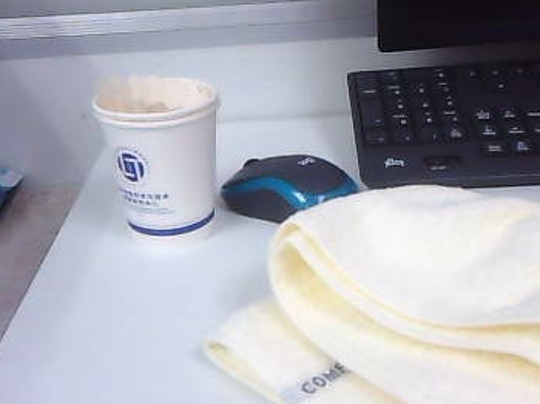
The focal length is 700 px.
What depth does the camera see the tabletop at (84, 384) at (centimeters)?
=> about 32.5 centimeters
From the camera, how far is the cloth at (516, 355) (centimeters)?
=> about 28.7 centimeters
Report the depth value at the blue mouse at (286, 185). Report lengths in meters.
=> about 0.447 meters
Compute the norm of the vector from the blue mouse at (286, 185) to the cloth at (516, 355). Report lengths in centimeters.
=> about 19.8 centimeters
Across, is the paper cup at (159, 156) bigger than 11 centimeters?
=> no
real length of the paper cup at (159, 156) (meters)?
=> about 0.101 meters
